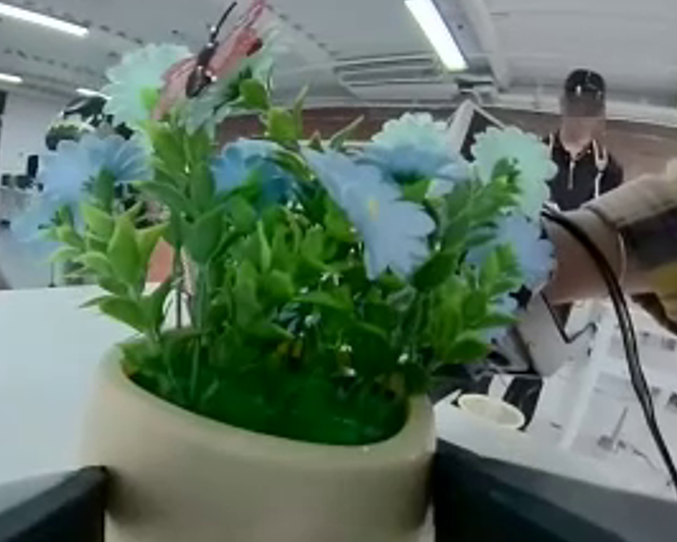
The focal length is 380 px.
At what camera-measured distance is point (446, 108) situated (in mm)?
4565

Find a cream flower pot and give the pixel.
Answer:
(263, 512)

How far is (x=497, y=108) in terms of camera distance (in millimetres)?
4269

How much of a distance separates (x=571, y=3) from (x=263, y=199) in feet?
12.287

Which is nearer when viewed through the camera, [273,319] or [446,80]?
[273,319]

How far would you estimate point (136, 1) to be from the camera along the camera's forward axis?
3.097 meters

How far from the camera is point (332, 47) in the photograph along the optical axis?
4144 mm

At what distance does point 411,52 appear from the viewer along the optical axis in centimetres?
403.1

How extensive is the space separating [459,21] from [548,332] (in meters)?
3.933

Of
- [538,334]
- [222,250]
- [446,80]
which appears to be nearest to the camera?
[222,250]

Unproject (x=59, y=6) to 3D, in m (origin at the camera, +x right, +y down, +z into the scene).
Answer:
(-2.882, -2.939, 3.015)

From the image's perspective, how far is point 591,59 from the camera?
130.24 inches

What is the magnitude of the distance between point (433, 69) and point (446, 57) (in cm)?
87.1

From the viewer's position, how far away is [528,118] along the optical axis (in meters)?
4.135

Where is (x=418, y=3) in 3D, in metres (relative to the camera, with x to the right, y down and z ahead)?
(0.630, -1.911, 2.488)

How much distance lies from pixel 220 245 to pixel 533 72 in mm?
4944

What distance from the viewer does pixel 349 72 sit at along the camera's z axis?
4420 millimetres

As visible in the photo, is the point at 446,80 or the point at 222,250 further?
the point at 446,80
